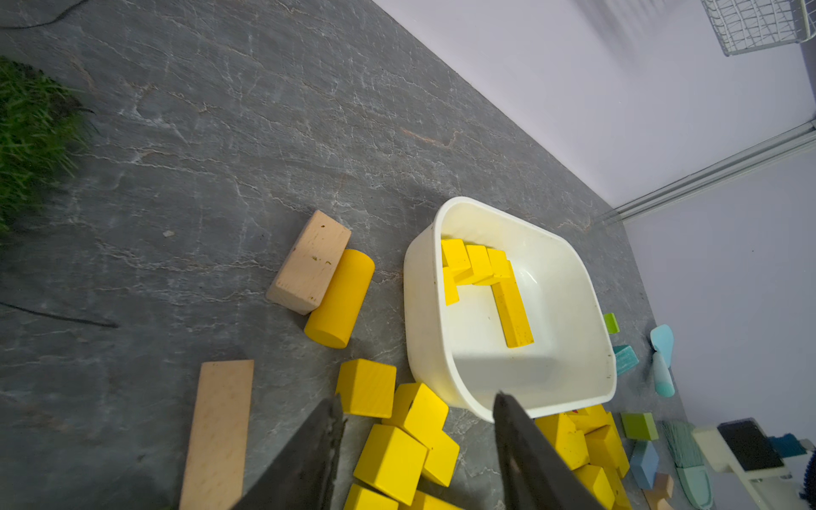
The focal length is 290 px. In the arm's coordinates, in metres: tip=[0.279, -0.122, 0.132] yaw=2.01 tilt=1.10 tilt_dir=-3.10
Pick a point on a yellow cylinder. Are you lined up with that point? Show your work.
Yellow cylinder: pixel (330, 324)
Spot straight below the gripper: (296, 415)
Gap right in the image ≈ 0.003 m
Gap up in the image ≈ 0.047 m
Image right, in the arm's axes = (cos(yaw), sin(yaw)) = (cos(2.01), sin(2.01)) = (-0.425, 0.905)
Image up, in the arm's axes = (-sin(yaw), cos(yaw)) = (-0.905, -0.425)
Move = gap right · image right + gap up · image up = 0.003 · (-0.425, 0.905) + 0.047 · (-0.905, -0.425) = (-0.044, -0.017) m
New position = tip + move = (0.279, -0.122) + (-0.044, -0.017) = (0.235, -0.139) m
Distance to move = √((-0.044)² + (-0.017)²) = 0.047 m
Lined up (within 0.02 m)? 0.047 ≥ 0.02, so no
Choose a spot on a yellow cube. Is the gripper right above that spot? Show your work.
Yellow cube: pixel (420, 409)
Spot straight below the gripper: (296, 415)
Gap right in the image ≈ 0.073 m
Gap up in the image ≈ 0.003 m
Image right, in the arm's axes = (cos(yaw), sin(yaw)) = (cos(2.01), sin(2.01)) = (-0.425, 0.905)
Image up, in the arm's axes = (-sin(yaw), cos(yaw)) = (-0.905, -0.425)
Move = gap right · image right + gap up · image up = 0.073 · (-0.425, 0.905) + 0.003 · (-0.905, -0.425) = (-0.034, 0.065) m
New position = tip + move = (0.279, -0.122) + (-0.034, 0.065) = (0.245, -0.057) m
Distance to move = √((-0.034)² + 0.065²) = 0.073 m
Lined up (within 0.02 m)? 0.073 ≥ 0.02, so no
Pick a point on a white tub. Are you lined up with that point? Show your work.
White tub: pixel (559, 376)
Spot straight below the gripper: (296, 415)
Gap right in the image ≈ 0.291 m
Gap up in the image ≈ 0.039 m
Image right, in the arm's axes = (cos(yaw), sin(yaw)) = (cos(2.01), sin(2.01)) = (-0.425, 0.905)
Image up, in the arm's axes = (-sin(yaw), cos(yaw)) = (-0.905, -0.425)
Move = gap right · image right + gap up · image up = 0.291 · (-0.425, 0.905) + 0.039 · (-0.905, -0.425) = (-0.159, 0.247) m
New position = tip + move = (0.279, -0.122) + (-0.159, 0.247) = (0.120, 0.125) m
Distance to move = √((-0.159)² + 0.247²) = 0.294 m
Lined up (within 0.02 m)? 0.294 ≥ 0.02, so no
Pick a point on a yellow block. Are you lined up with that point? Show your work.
Yellow block: pixel (392, 457)
Spot straight below the gripper: (296, 415)
Gap right in the image ≈ 0.052 m
Gap up in the image ≈ -0.021 m
Image right, in the arm's axes = (cos(yaw), sin(yaw)) = (cos(2.01), sin(2.01)) = (-0.425, 0.905)
Image up, in the arm's axes = (-sin(yaw), cos(yaw)) = (-0.905, -0.425)
Move = gap right · image right + gap up · image up = 0.052 · (-0.425, 0.905) + (-0.021) · (-0.905, -0.425) = (-0.003, 0.056) m
New position = tip + move = (0.279, -0.122) + (-0.003, 0.056) = (0.276, -0.066) m
Distance to move = √((-0.003)² + 0.056²) = 0.056 m
Lined up (within 0.02 m)? 0.056 ≥ 0.02, so no
